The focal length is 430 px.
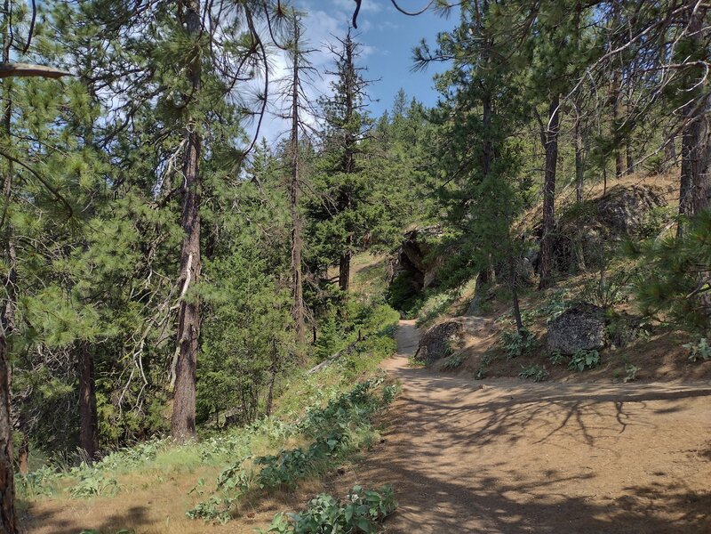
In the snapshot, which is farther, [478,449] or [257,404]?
[257,404]

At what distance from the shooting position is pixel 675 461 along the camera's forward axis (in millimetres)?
4324

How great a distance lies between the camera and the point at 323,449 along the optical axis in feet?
19.0

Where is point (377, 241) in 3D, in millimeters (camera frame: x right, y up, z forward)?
(1091, 1269, 21422)

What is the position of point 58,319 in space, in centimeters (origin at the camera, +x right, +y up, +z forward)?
(-422, -74, 606)

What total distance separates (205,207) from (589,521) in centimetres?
878

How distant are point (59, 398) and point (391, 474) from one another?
11.2m

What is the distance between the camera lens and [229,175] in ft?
14.3

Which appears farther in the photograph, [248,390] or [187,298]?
[248,390]

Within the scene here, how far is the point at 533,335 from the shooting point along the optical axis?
10438mm

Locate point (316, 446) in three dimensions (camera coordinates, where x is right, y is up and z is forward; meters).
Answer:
(-0.53, -2.45, 5.86)

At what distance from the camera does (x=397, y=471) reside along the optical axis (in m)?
5.16

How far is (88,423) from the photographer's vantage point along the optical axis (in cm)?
1137

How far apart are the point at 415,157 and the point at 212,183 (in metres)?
32.8

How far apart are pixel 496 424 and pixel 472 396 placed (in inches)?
78.8

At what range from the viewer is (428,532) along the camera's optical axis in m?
3.71

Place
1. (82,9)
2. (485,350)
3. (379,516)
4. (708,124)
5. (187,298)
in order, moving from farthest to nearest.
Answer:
(485,350) > (187,298) > (708,124) > (82,9) > (379,516)

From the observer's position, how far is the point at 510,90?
14914mm

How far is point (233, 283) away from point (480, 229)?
6534mm

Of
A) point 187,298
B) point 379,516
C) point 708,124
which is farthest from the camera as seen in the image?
point 187,298

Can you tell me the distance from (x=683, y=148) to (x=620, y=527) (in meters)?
5.60

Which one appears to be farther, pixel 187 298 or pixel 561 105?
pixel 187 298

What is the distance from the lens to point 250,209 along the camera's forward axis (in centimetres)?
1080
